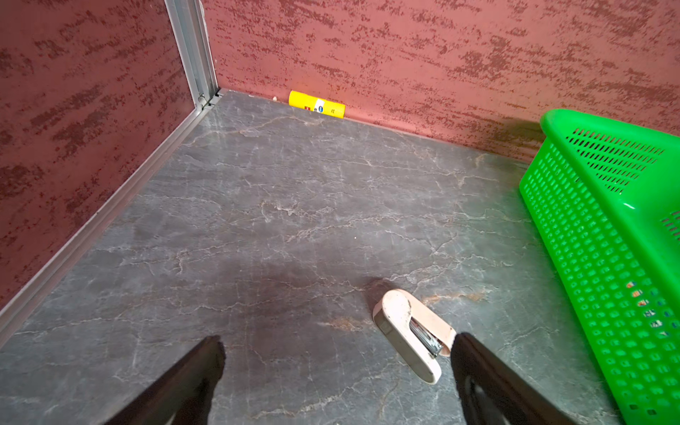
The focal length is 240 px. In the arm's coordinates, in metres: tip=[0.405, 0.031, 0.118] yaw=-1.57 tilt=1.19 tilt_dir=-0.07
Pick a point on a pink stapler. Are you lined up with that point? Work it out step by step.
Pink stapler: pixel (409, 333)
Where the gripper would land if lowered straight down: (312, 385)
Offset right in the picture ~ 0.071 m
Offset up in the picture ~ 0.030 m
Picture right, in the arm's axes = (cos(yaw), sin(yaw)) = (cos(-1.57), sin(-1.57)) = (0.001, -1.000)
Picture up, in the arm's axes = (-sin(yaw), cos(yaw)) = (1.000, 0.001)
Move = offset right * picture right + offset up * picture up = 0.071 * (0.001, -1.000) + 0.030 * (1.000, 0.001) = (0.030, -0.071) m
New position = tip + move = (0.405, 0.031) + (0.030, -0.071) = (0.435, -0.040) m
Distance to move = sqrt(0.030**2 + (-0.071)**2) = 0.077 m
Lined up (within 0.02 m)? 0.077 >= 0.02, so no
